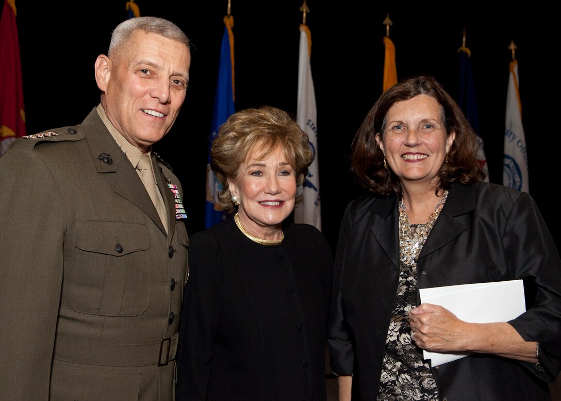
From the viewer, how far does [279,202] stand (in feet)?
6.51

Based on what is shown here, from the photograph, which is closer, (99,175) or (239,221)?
(99,175)

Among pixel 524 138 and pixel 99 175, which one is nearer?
pixel 99 175

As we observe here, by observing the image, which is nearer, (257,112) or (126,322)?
(126,322)

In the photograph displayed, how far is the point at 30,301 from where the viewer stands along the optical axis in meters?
1.27

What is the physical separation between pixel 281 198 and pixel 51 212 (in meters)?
0.91

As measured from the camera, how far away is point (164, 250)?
63.3 inches

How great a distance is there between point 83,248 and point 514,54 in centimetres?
646

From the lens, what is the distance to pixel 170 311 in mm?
1613

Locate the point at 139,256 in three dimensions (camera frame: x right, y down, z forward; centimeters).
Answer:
(-45, 18, 151)

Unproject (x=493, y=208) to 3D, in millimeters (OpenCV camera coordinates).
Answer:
(734, 27, 1647)

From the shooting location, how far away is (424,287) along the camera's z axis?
64.1 inches

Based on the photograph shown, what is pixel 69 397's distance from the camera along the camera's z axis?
1.37 meters

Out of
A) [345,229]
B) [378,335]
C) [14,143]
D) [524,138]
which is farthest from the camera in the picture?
[524,138]

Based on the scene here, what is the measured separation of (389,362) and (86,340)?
1.02 metres

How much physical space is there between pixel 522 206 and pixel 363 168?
69cm

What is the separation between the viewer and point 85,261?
4.55 ft

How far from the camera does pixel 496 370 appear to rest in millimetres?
1558

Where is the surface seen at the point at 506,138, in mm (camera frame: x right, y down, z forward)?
(2823, -774, 5973)

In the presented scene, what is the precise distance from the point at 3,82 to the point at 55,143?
9.32ft

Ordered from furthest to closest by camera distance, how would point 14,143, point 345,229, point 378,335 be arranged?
point 345,229
point 378,335
point 14,143

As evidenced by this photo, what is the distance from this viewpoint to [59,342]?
1.38 m

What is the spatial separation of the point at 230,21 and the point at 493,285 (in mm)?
3837
